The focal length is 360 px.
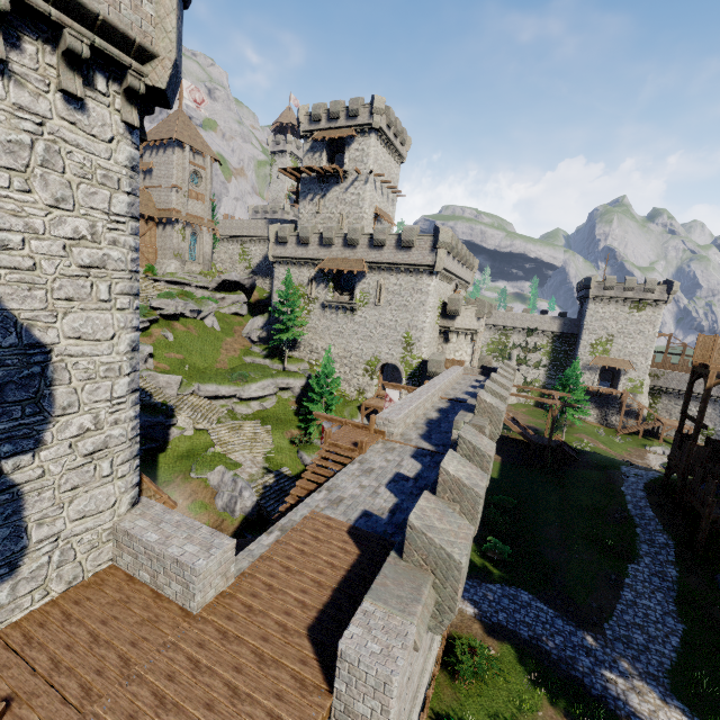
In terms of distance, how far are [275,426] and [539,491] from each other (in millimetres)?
25516

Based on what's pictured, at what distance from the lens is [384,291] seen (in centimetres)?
3759

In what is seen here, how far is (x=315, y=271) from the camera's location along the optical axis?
134ft

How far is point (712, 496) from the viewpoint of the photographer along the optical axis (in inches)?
904

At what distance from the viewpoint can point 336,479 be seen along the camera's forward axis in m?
12.7

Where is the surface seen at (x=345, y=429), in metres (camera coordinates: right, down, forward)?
(-0.67, 3.32, 17.25)

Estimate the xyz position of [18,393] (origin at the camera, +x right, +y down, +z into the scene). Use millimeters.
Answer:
(-5661, 550, 5969)

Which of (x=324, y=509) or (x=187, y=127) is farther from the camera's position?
(x=187, y=127)

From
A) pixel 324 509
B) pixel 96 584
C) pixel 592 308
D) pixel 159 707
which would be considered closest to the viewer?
pixel 159 707

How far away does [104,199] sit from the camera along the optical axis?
6652 millimetres

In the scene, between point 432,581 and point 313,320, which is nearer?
point 432,581

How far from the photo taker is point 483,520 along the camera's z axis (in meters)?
28.8

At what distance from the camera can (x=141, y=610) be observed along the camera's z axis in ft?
22.7

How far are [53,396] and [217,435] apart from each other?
24.4 m

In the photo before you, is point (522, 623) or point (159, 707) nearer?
point (159, 707)

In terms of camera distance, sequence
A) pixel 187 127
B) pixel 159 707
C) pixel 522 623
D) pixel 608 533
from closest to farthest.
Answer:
1. pixel 159 707
2. pixel 522 623
3. pixel 608 533
4. pixel 187 127

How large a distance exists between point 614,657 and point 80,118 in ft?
93.4

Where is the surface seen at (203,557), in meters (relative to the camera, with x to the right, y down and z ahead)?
(-3.08, 3.88, 7.07)

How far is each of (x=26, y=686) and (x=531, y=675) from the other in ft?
64.8

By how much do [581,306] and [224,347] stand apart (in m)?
59.1

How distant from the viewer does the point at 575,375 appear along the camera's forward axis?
44.7 metres

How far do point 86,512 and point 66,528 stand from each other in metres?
0.37

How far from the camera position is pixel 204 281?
47.5 meters
